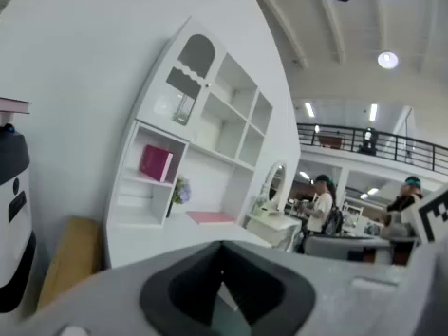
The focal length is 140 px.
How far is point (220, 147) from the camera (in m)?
1.147
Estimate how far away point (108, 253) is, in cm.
43.5
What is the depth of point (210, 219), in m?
1.119
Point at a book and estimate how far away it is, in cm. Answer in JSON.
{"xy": [157, 163], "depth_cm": 72.6}
